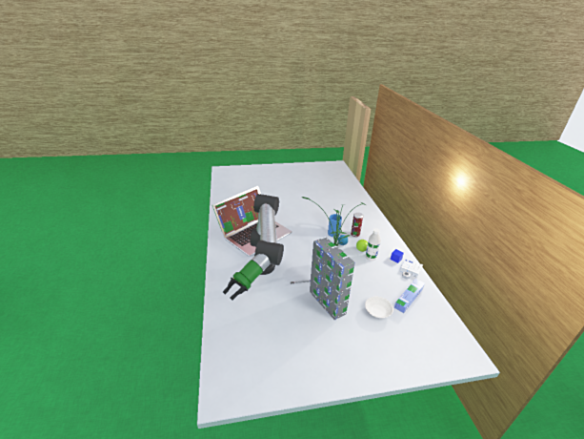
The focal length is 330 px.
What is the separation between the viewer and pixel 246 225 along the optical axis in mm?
1860

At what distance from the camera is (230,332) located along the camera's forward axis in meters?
1.29

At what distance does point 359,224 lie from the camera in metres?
1.78

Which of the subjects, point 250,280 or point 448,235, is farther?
point 448,235

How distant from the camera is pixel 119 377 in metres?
1.82

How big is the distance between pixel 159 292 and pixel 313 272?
4.666 ft

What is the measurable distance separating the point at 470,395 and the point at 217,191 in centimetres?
183.9

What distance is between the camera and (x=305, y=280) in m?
1.53

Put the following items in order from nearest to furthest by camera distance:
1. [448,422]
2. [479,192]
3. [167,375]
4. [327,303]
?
[327,303] < [479,192] < [448,422] < [167,375]

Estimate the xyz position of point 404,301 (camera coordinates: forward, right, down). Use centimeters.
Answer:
(139.6, 47.3, 34.3)

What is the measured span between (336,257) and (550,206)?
0.77m

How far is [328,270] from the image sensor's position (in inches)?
50.54

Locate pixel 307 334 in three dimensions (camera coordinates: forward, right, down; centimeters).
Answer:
(128.9, 6.0, 44.4)

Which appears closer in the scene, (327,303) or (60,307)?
(327,303)

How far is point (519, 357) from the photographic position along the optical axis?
4.407 ft

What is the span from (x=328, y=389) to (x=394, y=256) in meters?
0.77

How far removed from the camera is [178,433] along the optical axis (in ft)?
5.22
